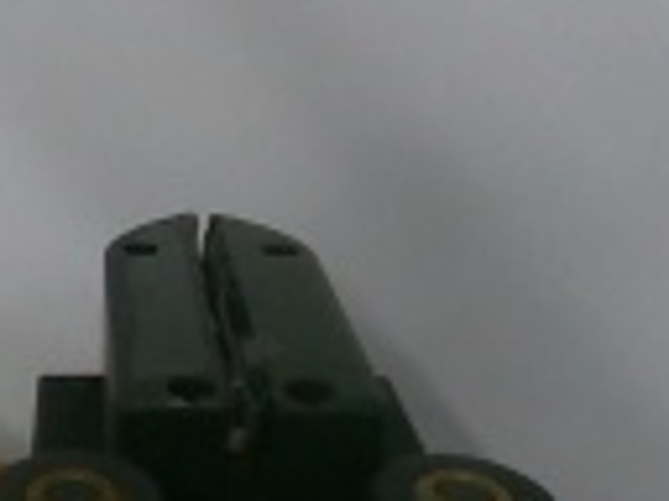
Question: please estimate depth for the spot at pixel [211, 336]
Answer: 85 millimeters, roughly.

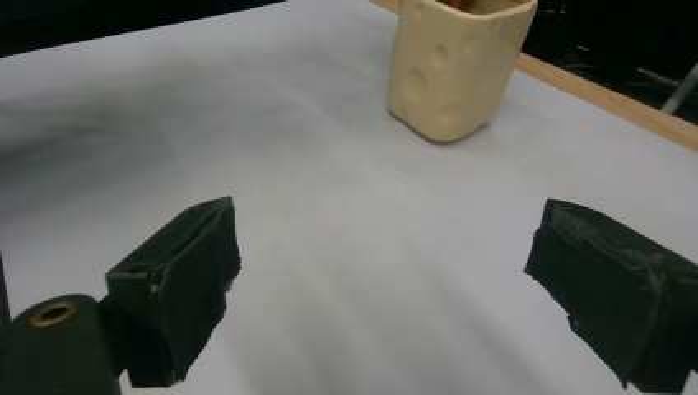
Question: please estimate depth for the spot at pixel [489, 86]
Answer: 288 millimeters, roughly.

